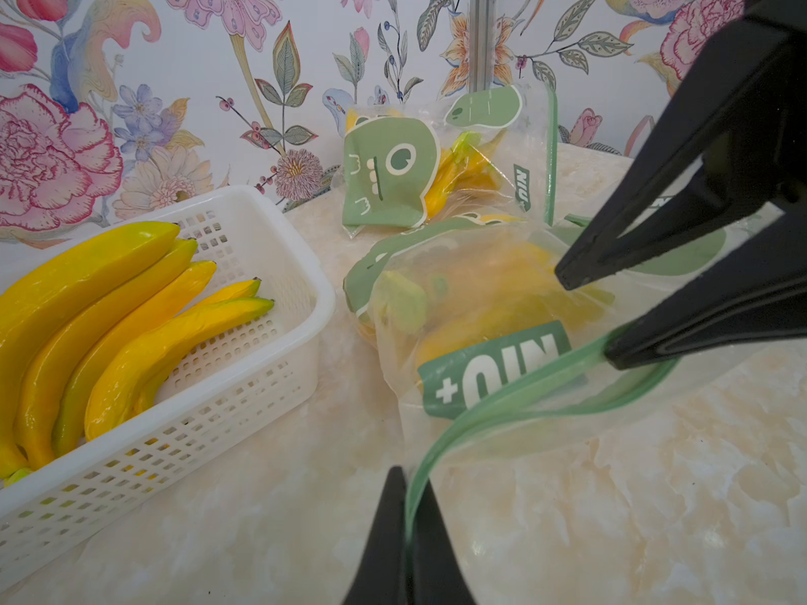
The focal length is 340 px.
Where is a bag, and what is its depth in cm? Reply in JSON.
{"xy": [435, 156], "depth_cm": 42.0}
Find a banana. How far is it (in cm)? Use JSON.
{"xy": [45, 286], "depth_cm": 24.1}
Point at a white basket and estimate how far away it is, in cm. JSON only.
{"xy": [243, 379], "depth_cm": 20.4}
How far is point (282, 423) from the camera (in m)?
0.290
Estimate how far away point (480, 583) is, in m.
0.203
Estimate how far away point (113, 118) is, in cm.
39.4
